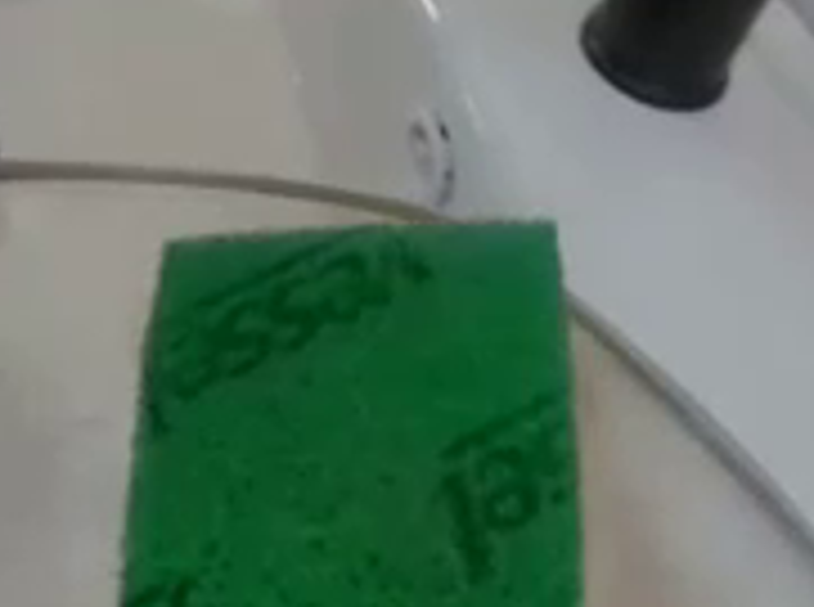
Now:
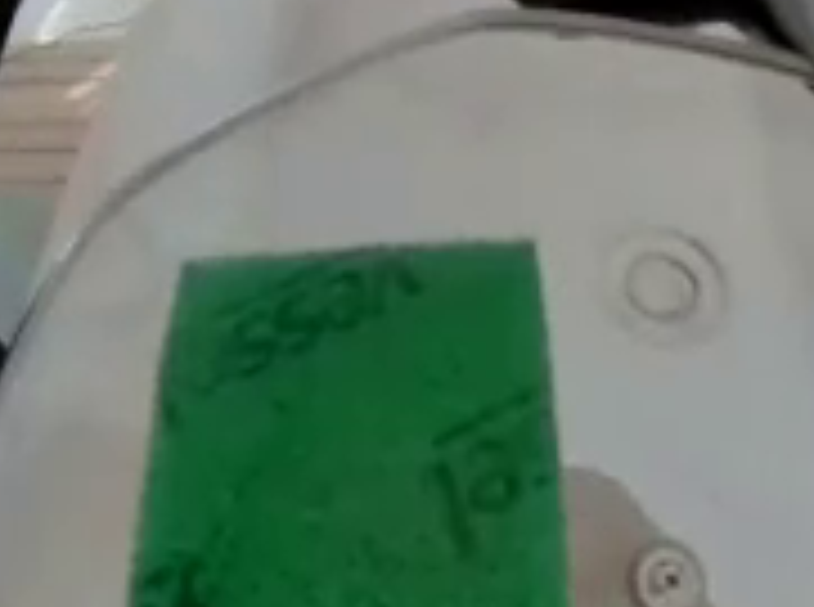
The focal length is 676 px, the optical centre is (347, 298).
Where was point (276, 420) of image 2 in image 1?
moved
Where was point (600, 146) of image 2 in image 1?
[140, 198]
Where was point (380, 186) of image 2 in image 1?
out of view
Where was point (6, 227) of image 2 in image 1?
out of view
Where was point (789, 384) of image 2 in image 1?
hidden
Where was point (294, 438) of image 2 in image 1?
moved
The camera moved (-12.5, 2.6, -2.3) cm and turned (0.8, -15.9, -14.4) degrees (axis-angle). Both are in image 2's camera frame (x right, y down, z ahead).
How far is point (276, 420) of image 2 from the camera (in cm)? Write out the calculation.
Same point in image 1: it moved, so can't triangulate
Estimated depth ≈ 9.7 cm
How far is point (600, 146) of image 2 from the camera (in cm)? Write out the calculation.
Same point in image 1: (140, 198)
Lens distortion: too large to triangulate
Estimated depth ≈ 33.0 cm
